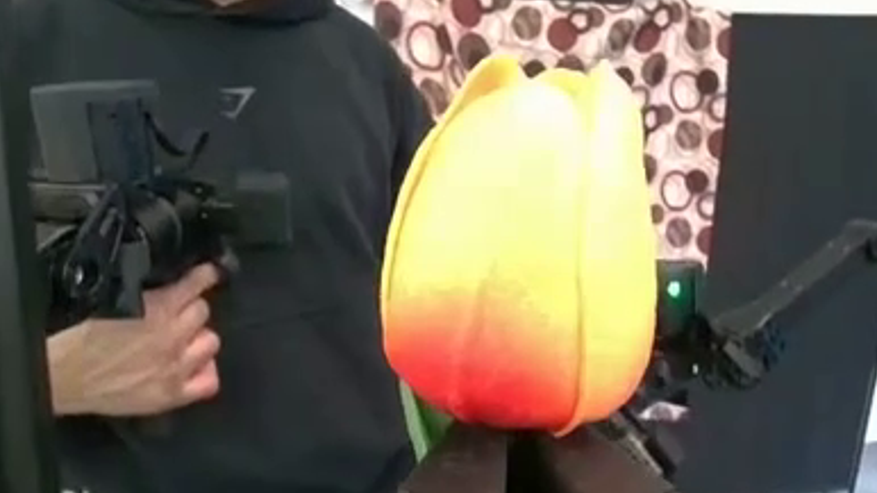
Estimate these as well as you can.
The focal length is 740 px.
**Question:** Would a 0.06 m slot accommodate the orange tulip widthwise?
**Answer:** yes

